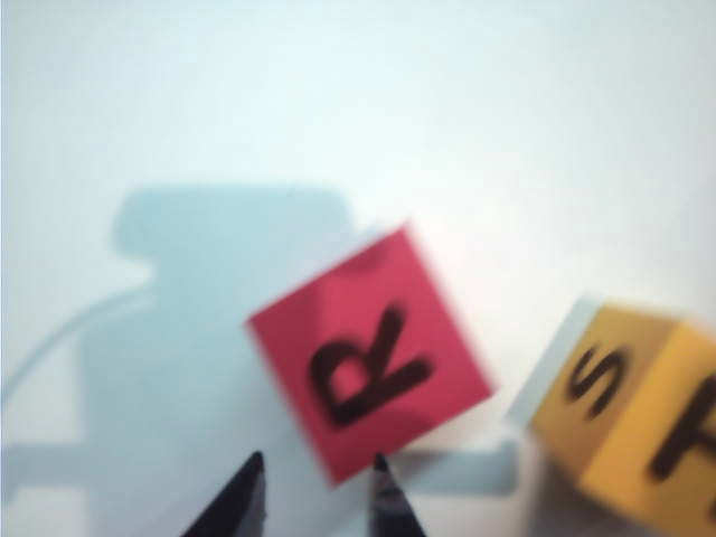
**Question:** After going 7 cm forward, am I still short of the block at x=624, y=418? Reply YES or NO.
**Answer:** NO

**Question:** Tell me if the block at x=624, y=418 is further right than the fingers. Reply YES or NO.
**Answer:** YES

